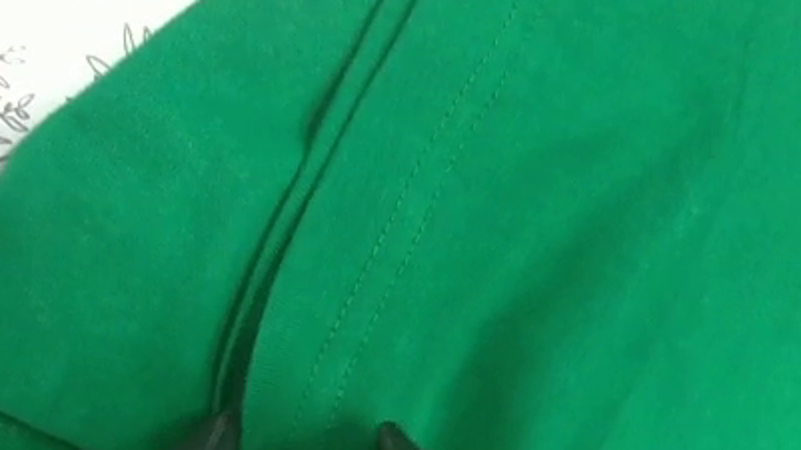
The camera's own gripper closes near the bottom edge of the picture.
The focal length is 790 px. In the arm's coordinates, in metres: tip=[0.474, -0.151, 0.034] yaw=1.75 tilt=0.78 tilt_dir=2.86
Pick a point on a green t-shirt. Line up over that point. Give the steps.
Green t-shirt: pixel (586, 213)
Spot straight below the gripper: (290, 426)
Error right in the picture ≈ 0.071 m
Error up in the picture ≈ 0.041 m
Picture right, in the arm's axes = (cos(yaw), sin(yaw)) = (cos(1.75), sin(1.75)) = (-0.178, 0.984)
Picture up, in the arm's axes = (-sin(yaw), cos(yaw)) = (-0.984, -0.178)
Move = error right × picture right + error up × picture up = 0.071 × (-0.178, 0.984) + 0.041 × (-0.984, -0.178) = (-0.053, 0.063) m
New position = tip + move = (0.474, -0.151) + (-0.053, 0.063) = (0.421, -0.088) m
Length of the move = √((-0.053)² + 0.063²) = 0.082 m
Lined up already (within 0.02 m)? 0.082 ≥ 0.02, so no
